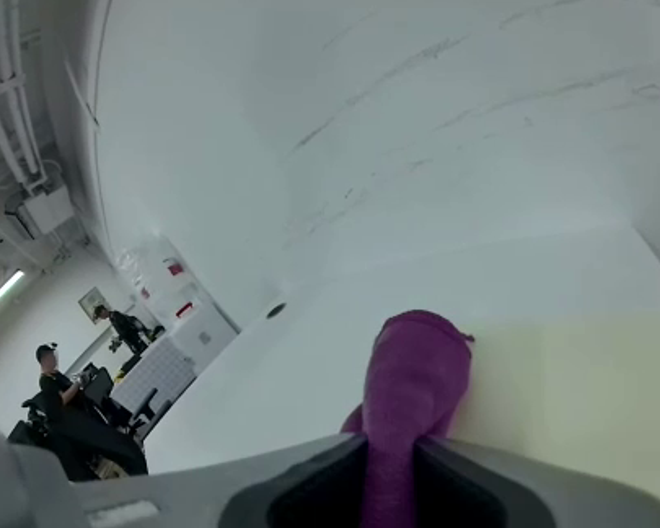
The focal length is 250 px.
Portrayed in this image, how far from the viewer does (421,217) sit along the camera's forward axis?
431 millimetres

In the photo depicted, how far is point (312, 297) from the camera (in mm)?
631

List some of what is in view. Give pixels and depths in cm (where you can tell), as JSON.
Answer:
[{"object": "cloth", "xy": [411, 377], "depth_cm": 9.9}, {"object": "sheet", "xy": [626, 393]}]

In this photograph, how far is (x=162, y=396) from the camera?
2.111m

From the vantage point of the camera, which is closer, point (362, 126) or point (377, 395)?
point (377, 395)

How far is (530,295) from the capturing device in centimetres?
22.5

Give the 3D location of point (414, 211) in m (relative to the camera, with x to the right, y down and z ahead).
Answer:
(0.149, -0.100, 0.434)

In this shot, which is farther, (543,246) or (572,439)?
(543,246)

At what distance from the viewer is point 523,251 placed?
0.982ft

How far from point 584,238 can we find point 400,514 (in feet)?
1.328

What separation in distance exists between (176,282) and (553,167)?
160.3 centimetres

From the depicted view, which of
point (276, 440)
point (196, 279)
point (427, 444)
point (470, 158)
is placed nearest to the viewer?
point (427, 444)

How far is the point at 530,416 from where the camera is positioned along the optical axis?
12.4 centimetres

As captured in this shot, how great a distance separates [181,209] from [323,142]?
0.800m

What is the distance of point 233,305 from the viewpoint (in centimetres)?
121.5

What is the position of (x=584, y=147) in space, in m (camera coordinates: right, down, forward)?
(0.323, -0.182, 0.220)

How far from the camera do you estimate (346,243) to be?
57.2 centimetres

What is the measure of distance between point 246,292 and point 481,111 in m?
0.983
